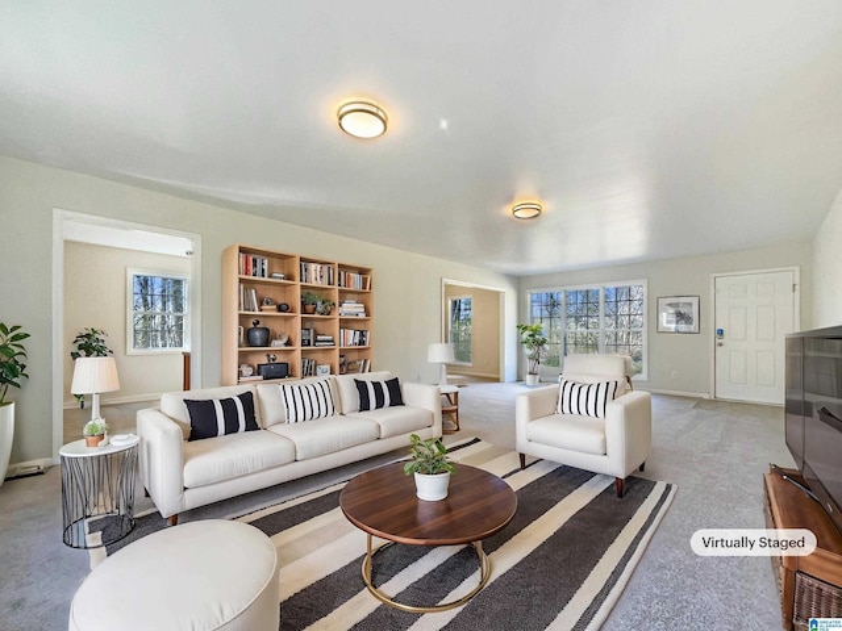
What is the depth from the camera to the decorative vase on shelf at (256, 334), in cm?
411.3
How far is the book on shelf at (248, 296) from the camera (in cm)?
412.5
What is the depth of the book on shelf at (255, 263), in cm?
407.0
